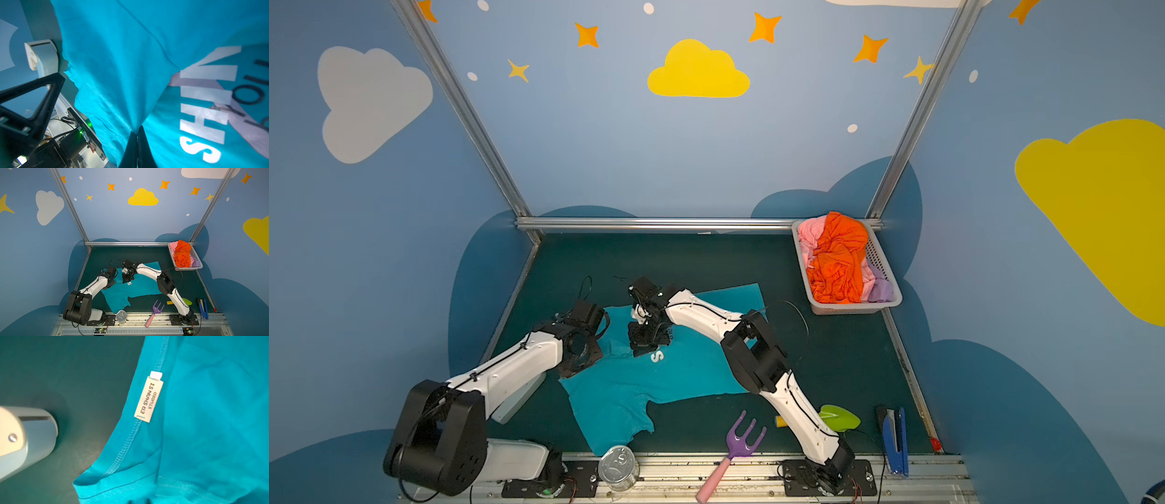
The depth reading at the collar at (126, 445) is 12.0 centimeters.
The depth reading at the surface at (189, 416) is 11.0 centimeters.
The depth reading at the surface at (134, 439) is 11.9 centimeters.
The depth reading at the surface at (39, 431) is 11.5 centimeters.
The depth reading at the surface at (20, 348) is 13.9 centimeters.
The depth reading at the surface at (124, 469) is 12.2 centimeters.
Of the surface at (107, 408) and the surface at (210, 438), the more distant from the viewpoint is the surface at (107, 408).
